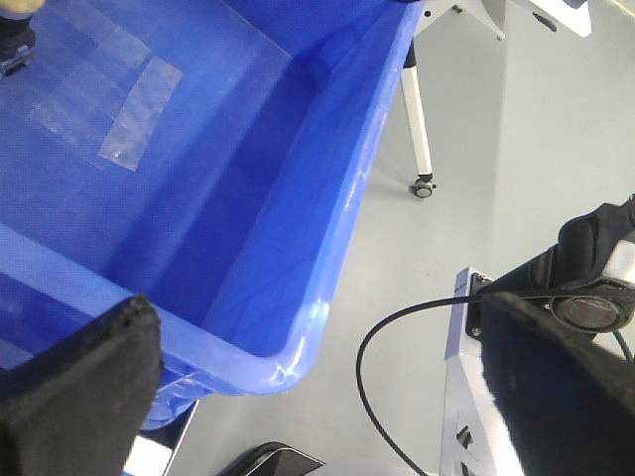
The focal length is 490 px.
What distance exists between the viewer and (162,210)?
15.61 inches

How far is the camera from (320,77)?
0.564m

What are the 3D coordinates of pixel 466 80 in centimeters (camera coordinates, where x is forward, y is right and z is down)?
(224.1, 68.1, -61.9)

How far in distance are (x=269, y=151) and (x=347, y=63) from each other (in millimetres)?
123

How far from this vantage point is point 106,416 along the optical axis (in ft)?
0.264

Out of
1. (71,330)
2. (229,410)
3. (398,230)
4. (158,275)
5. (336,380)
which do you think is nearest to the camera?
(71,330)

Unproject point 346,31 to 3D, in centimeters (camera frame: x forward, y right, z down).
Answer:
(52.1, 3.0, -19.7)

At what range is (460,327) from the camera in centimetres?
50.4

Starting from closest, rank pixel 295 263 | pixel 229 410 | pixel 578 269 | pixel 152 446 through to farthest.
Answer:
pixel 295 263 < pixel 152 446 < pixel 578 269 < pixel 229 410

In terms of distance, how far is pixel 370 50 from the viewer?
44.3 centimetres

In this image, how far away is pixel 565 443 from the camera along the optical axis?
0.258 feet

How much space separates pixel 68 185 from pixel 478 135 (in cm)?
194.7

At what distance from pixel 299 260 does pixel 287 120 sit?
10.82 inches

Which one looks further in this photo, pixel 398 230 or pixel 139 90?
pixel 398 230

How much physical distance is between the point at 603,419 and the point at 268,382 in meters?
0.151

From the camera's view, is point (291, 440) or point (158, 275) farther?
point (291, 440)

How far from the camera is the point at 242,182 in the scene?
1.483 ft

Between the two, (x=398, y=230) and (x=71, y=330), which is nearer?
(x=71, y=330)

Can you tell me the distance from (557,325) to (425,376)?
1.376 meters

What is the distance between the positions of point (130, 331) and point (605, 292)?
0.396 metres

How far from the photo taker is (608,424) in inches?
2.74

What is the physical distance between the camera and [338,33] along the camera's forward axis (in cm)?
52.7

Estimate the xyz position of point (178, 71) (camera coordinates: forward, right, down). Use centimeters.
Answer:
(47.0, -13.5, -13.9)
